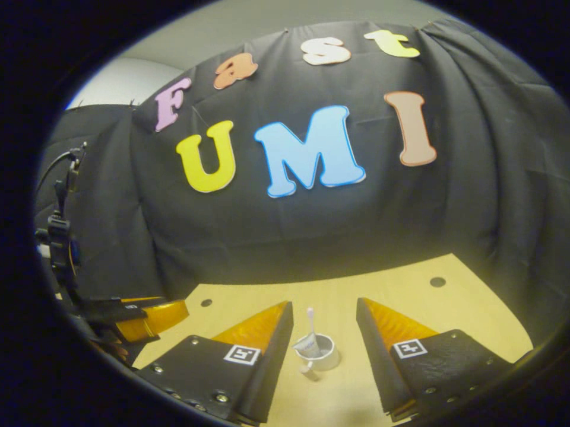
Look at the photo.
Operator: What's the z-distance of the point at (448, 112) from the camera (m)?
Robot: Its depth is about 0.431 m.
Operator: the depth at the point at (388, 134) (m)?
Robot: Maybe 0.545 m.
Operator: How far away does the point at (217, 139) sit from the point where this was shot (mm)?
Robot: It's roughly 730 mm from the lens.
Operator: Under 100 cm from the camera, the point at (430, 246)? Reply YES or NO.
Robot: YES
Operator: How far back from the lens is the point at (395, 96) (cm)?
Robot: 49.5 cm, roughly.
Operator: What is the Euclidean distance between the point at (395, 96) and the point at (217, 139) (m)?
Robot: Around 0.739 m, point to point.
